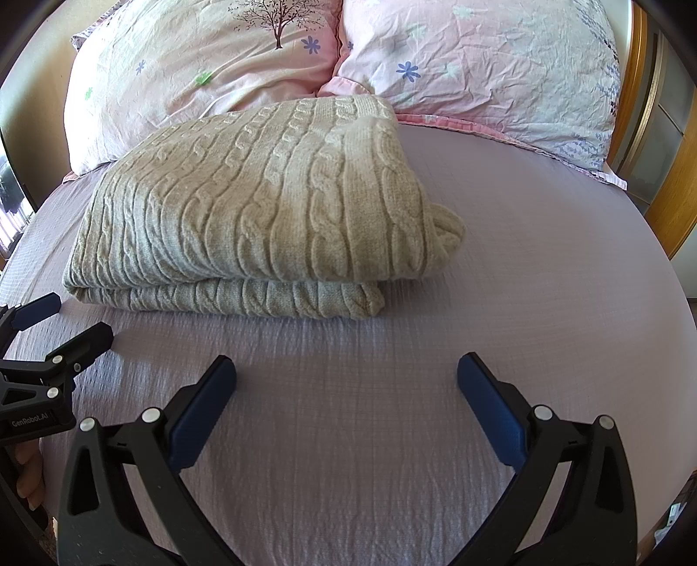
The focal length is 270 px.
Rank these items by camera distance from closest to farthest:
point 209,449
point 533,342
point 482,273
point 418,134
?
point 209,449 → point 533,342 → point 482,273 → point 418,134

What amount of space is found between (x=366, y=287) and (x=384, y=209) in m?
0.036

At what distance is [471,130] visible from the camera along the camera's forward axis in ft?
0.864

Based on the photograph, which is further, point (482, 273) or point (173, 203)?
point (482, 273)

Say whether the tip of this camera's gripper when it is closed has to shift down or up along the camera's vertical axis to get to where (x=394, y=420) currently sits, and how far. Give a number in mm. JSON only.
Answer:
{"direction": "down", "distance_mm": 21}

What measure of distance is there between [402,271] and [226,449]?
0.105 meters

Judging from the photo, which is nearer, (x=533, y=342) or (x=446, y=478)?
(x=446, y=478)

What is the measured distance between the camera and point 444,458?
9.0 centimetres

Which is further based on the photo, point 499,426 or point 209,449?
point 209,449

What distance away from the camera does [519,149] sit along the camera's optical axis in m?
0.259

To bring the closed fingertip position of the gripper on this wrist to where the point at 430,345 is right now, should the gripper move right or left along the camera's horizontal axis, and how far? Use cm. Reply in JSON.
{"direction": "right", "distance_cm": 3.8}

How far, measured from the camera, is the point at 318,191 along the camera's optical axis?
0.094 meters

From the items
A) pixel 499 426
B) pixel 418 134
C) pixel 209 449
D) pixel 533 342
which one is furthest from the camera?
pixel 418 134

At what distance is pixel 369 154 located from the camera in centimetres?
10.2

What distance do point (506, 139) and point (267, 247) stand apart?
335 mm

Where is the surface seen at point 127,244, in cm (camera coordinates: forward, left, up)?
(10.1, 11.2, 2.0)

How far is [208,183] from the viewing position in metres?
0.102

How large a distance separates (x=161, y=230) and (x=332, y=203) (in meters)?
0.075

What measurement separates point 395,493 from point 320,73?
1.252 feet

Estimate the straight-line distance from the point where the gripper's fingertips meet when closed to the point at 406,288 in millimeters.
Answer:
47

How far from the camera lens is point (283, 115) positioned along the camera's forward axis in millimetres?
154

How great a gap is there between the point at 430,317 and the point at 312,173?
3.43 inches

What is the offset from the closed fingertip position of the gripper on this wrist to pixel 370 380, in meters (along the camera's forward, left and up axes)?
(-0.018, -0.009, -0.006)

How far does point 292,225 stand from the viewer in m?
0.090

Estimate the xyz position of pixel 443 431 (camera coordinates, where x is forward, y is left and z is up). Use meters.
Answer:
(0.097, -0.041, -0.063)

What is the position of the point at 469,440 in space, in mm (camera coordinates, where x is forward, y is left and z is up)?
(94, -54, -69)

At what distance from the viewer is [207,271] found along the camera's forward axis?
102mm
